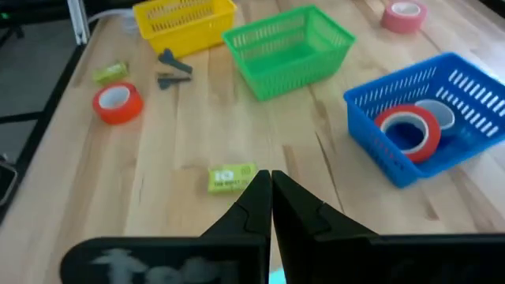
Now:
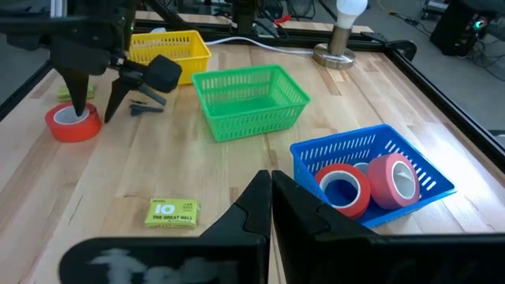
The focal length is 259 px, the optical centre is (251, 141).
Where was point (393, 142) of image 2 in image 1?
[459, 71]
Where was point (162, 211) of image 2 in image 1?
[222, 177]
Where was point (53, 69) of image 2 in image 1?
[84, 53]
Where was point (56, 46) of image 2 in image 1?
moved
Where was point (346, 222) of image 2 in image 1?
on the gripper
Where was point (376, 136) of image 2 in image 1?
[437, 67]
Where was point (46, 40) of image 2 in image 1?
moved
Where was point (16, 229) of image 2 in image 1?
[97, 210]
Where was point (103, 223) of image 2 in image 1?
[170, 196]
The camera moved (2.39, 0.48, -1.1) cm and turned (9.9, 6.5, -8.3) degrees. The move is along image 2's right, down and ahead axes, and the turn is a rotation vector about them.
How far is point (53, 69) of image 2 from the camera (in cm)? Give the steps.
Match in image 1: (84, 53)
Lens distortion: small
With the camera's turn undone = (84, 53) rotated by (-9.9, -6.5, 8.3) degrees = (62, 70)
Parallax in x = 62 - 53 = 9 px, too small to triangulate
Estimated depth ≈ 46.8 cm
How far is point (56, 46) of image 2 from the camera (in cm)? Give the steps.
Match in image 1: it moved, so can't triangulate
Estimated depth ≈ 26.6 cm
